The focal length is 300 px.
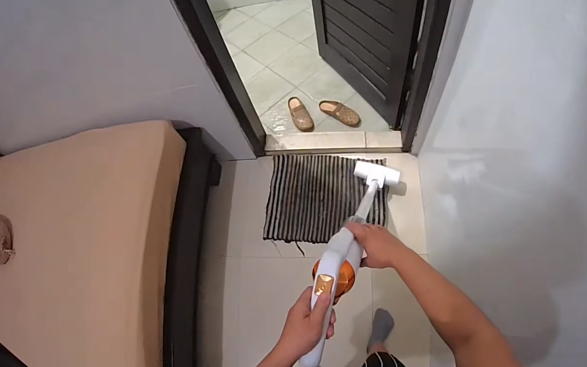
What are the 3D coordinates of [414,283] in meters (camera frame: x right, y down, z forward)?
(0.188, 0.158, 0.428)

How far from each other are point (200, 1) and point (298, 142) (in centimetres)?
88.4

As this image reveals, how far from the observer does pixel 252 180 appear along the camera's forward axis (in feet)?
4.852

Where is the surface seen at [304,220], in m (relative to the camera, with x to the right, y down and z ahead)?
(0.049, 0.174, 1.395)

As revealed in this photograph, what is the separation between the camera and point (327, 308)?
0.389 m

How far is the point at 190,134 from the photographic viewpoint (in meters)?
1.229

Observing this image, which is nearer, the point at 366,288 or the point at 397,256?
the point at 397,256

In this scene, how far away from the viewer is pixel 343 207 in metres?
1.411

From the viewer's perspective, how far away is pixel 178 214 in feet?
3.635

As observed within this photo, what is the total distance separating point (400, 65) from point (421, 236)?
72.4cm

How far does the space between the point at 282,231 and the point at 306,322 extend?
39.76 inches

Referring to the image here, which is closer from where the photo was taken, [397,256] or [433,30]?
[397,256]

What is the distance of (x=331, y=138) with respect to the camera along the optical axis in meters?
1.480

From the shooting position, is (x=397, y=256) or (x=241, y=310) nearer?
(x=397, y=256)

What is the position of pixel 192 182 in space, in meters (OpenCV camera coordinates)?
(-0.418, -0.004, 1.199)

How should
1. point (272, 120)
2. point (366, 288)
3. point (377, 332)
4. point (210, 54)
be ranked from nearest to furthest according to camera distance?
point (210, 54) < point (377, 332) < point (366, 288) < point (272, 120)

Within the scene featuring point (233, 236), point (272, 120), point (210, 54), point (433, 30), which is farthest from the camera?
point (272, 120)

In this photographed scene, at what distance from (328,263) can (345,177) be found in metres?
1.021

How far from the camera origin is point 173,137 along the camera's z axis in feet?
3.624

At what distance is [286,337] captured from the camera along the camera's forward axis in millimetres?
374

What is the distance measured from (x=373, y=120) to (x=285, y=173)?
53.4cm

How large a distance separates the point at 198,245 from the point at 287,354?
0.951 metres

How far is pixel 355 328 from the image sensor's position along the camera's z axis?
3.723ft
